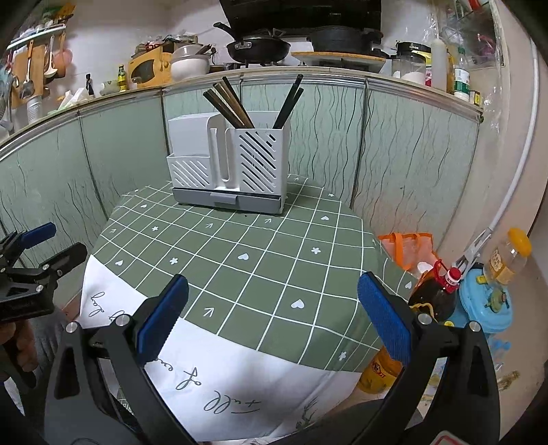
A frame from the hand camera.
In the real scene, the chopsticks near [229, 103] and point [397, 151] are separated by 55.8 cm, point to point.
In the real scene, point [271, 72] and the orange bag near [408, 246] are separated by 77.2 cm, point to point.
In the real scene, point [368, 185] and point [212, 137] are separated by 56.3 cm, point to point.
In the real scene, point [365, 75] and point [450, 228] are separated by 65.3 cm, point to point.
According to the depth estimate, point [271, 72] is 61.7 cm from the camera.
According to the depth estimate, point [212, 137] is 35.0 cm from the camera.
